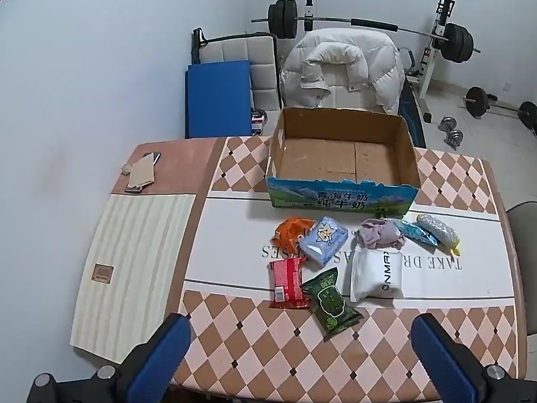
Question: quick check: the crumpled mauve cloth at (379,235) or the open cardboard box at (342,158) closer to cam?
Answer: the crumpled mauve cloth

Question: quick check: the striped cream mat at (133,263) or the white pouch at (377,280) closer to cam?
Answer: the white pouch

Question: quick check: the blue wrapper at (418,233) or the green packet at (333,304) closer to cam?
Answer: the green packet

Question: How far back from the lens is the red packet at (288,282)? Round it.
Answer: ~21 inches

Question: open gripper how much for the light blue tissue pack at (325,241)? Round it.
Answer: ~3 inches

